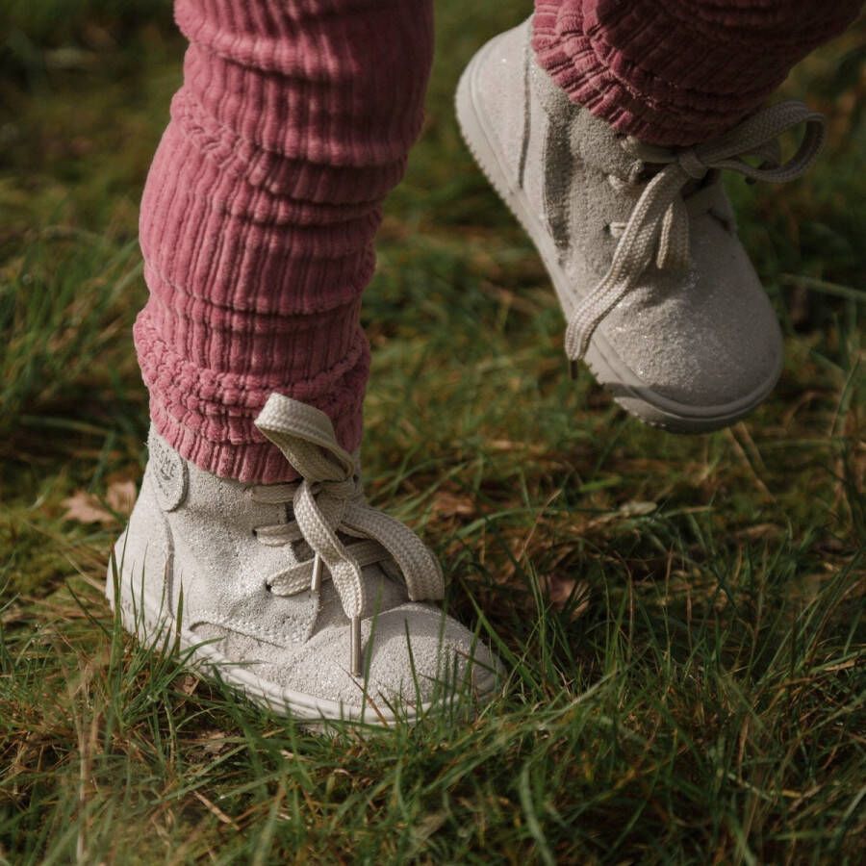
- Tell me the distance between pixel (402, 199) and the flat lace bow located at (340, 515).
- approx. 14.4in
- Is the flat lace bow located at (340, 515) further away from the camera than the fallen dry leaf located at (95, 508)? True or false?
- false
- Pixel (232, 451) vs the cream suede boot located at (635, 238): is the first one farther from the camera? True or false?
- false
